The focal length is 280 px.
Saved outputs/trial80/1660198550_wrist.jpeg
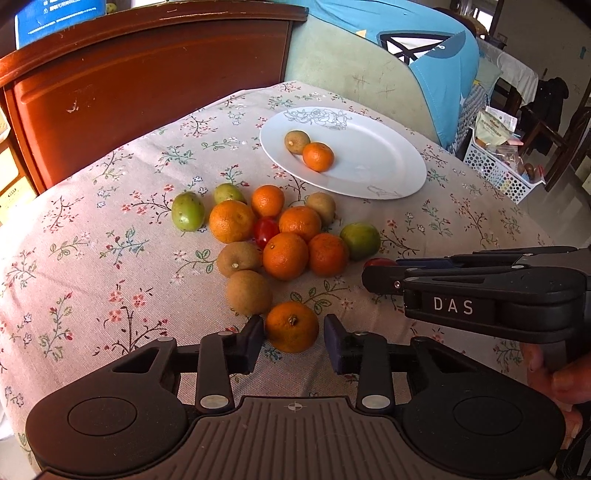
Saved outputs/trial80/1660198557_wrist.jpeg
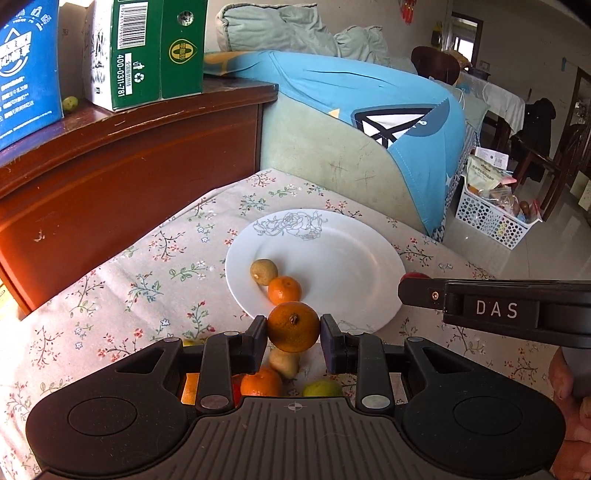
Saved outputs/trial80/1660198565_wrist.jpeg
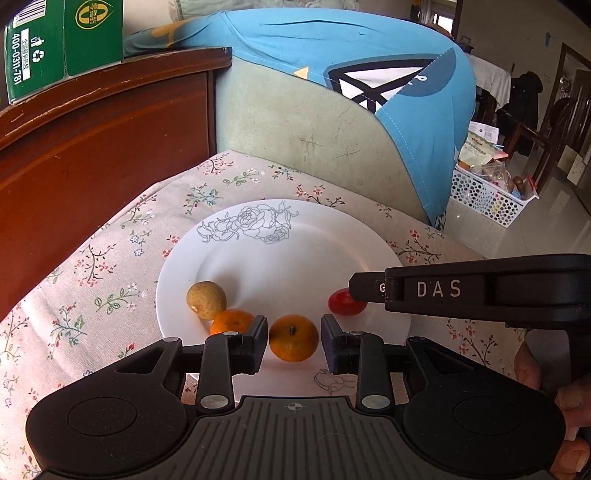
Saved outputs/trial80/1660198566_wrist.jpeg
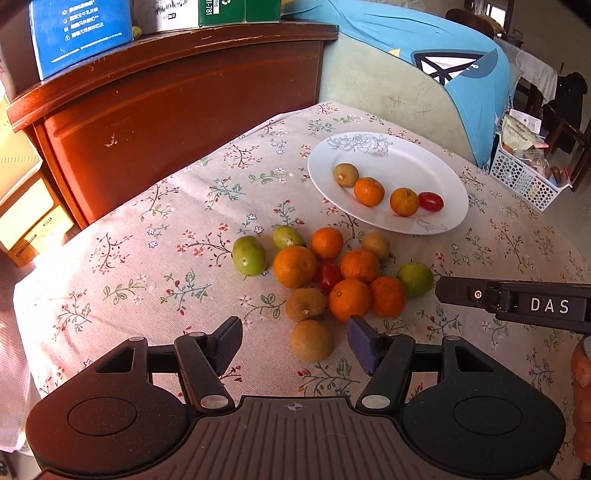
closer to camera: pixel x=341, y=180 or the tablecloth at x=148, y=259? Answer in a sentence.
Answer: The closer one is the tablecloth at x=148, y=259.
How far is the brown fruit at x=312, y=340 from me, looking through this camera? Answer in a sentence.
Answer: It's roughly 17 cm from the lens.
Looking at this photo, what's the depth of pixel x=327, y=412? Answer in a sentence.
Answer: Pixel x=327, y=412 sits about 6 cm away.
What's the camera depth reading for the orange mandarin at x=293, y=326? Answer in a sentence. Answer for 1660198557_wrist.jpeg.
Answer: It's 14 cm away.
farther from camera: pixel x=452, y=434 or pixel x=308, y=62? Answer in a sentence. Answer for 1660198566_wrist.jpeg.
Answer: I'd go with pixel x=308, y=62.
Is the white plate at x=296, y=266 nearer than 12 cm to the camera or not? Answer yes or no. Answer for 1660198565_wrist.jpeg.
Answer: no
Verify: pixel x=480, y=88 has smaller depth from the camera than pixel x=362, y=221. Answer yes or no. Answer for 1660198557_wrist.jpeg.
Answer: no
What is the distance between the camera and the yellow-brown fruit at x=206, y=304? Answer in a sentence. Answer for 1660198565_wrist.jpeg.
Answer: The camera is 18 cm from the yellow-brown fruit at x=206, y=304.
